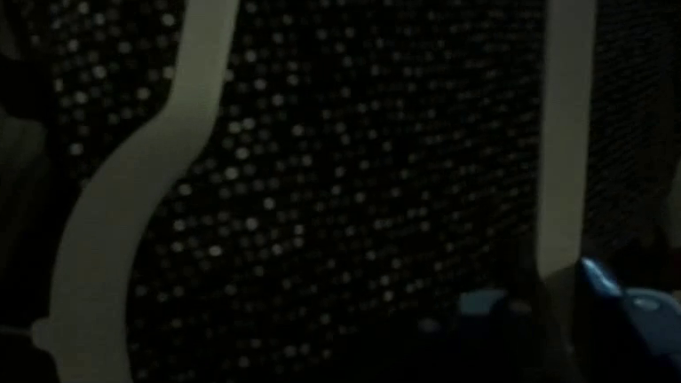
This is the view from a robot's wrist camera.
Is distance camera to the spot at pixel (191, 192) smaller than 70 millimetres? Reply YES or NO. NO
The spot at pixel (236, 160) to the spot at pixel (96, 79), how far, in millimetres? 37 millimetres
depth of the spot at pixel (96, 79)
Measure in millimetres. 162 millimetres
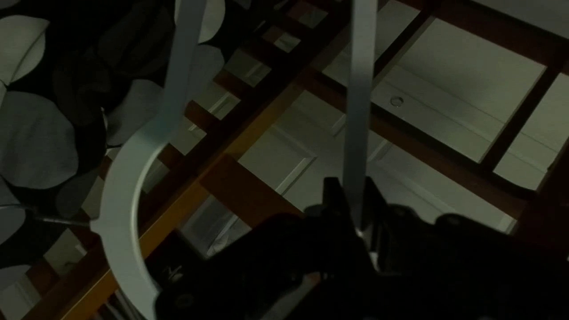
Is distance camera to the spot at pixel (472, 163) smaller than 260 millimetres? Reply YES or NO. NO
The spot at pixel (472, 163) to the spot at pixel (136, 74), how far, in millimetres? 573 millimetres
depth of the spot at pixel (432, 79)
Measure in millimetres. 1358 millimetres
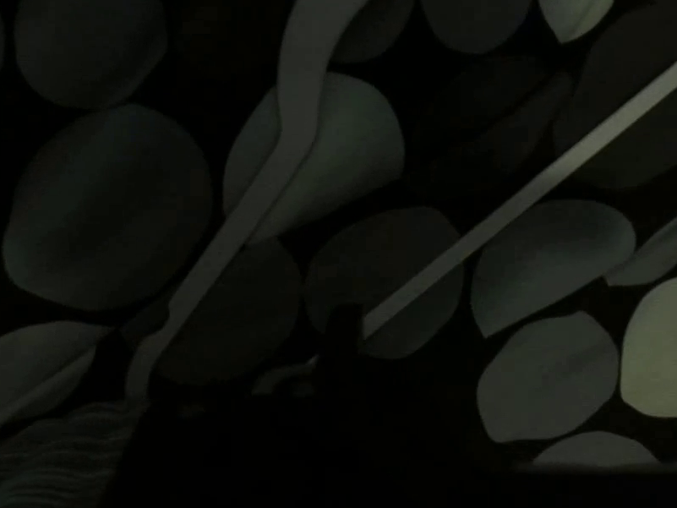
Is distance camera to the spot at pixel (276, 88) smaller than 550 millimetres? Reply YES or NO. YES
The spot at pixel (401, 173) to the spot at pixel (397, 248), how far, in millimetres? 36 millimetres
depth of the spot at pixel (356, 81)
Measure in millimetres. 257 millimetres
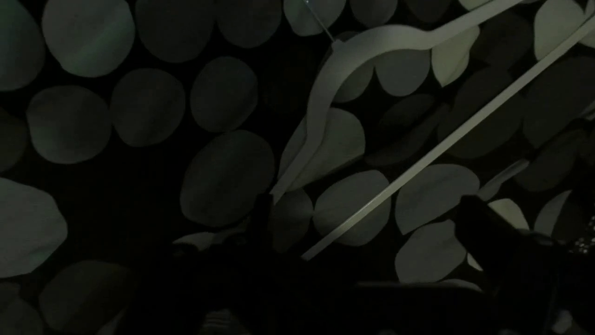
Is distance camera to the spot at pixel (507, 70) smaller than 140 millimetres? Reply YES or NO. NO
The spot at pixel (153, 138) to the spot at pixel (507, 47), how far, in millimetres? 306 millimetres
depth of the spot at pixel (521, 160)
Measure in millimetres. 333 millimetres
